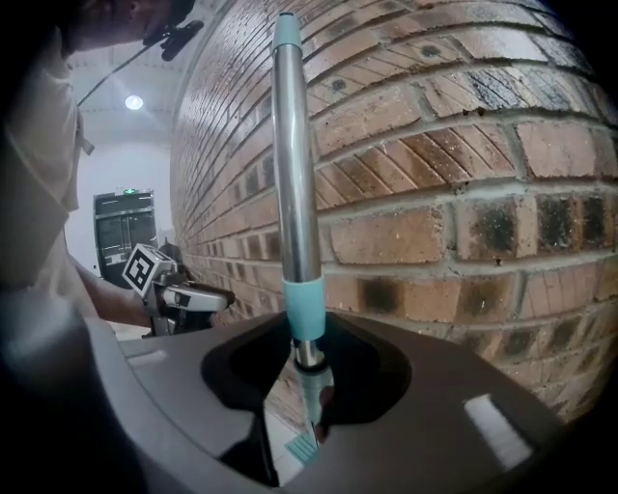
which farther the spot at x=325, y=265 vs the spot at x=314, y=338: spot at x=325, y=265
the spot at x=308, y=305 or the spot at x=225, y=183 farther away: spot at x=225, y=183
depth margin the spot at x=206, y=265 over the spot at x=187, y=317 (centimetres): 42.1
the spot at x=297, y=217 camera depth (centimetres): 7.5
